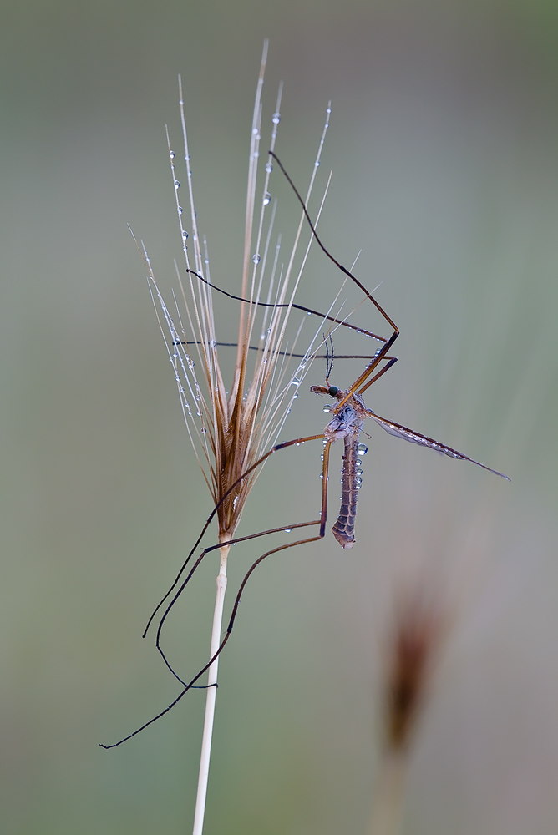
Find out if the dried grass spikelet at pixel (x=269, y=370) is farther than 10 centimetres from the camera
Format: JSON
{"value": false}

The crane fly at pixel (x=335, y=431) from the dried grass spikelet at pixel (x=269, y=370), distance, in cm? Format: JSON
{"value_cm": 1.7}

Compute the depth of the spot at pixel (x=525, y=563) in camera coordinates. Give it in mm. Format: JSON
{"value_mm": 108}

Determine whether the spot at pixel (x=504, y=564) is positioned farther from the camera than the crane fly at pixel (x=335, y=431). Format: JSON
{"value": true}

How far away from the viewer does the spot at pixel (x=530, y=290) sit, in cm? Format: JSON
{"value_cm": 11.3}

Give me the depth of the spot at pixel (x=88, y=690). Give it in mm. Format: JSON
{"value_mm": 100}

